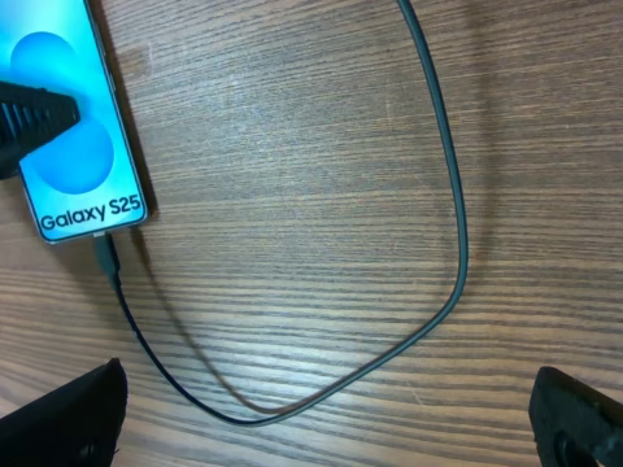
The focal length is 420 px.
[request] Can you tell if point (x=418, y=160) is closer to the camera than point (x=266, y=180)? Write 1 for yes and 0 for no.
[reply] 1
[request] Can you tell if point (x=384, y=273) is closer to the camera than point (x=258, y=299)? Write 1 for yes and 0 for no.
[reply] 1
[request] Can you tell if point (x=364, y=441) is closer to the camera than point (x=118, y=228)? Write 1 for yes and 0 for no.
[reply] 1
